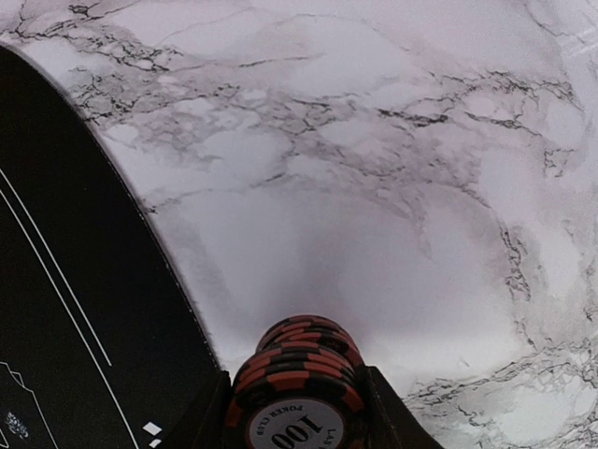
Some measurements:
### Judging by depth only, is the spot at pixel <331, 158> nearer to the viewer than the spot at pixel <185, 416>? (yes/no)
no

### Depth to the spot at pixel <135, 16>, please. Round it. Write numbers in words.
eleven centimetres

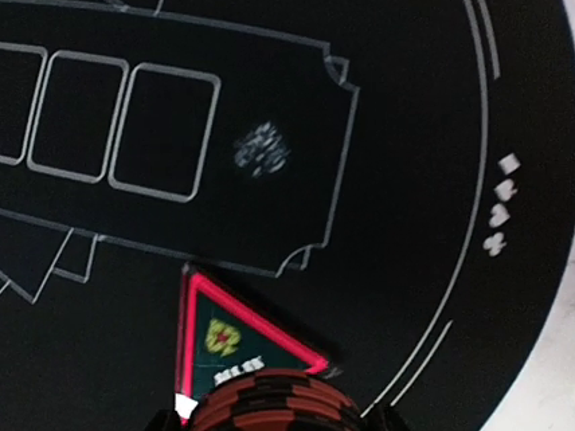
### Depth to the spot at pixel <402, 16>, please. Round it. Write numbers in words.
sixteen centimetres

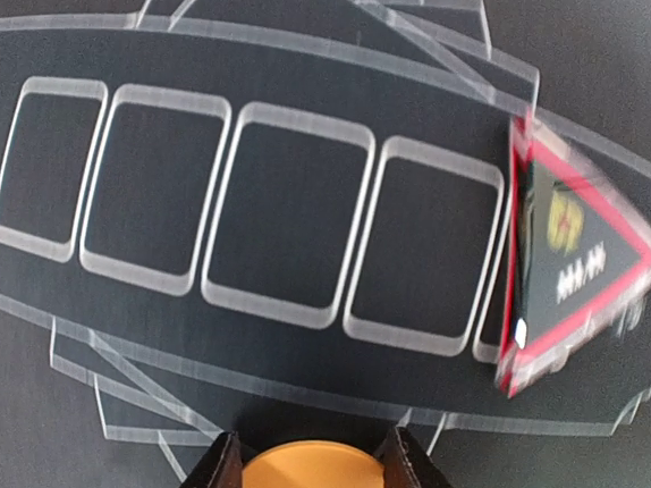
### Depth to the spot at pixel <506, 202>, please. Round it. Write numbers in words.
nine centimetres

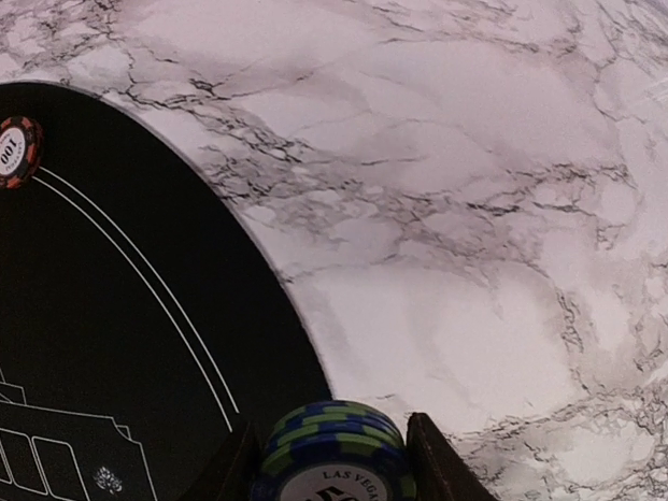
### Depth to the spot at pixel <136, 259>, please. Round it. Write numbers in words.
sixteen centimetres

